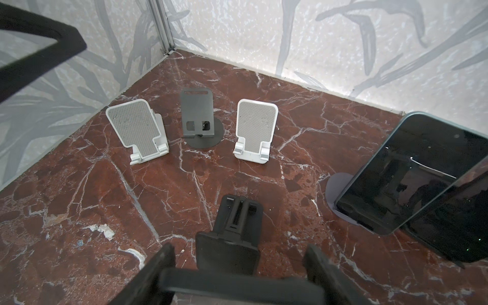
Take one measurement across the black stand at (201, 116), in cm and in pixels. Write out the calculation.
Actual size ≈ 10.9 cm
Endpoints: (200, 88), (203, 147)
Size in pixels = sqrt((203 - 200)^2 + (147 - 88)^2) = 59 px
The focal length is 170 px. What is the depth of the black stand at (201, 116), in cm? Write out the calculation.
Depth = focal length * actual size / size in pixels = 170 * 10.9 / 59 = 31.4 cm
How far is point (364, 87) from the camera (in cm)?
42.5
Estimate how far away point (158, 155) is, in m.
0.333
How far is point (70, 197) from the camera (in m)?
0.300
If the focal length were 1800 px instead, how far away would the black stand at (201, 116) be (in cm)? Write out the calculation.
Depth = focal length * actual size / size in pixels = 1800 * 10.9 / 59 = 332.5 cm
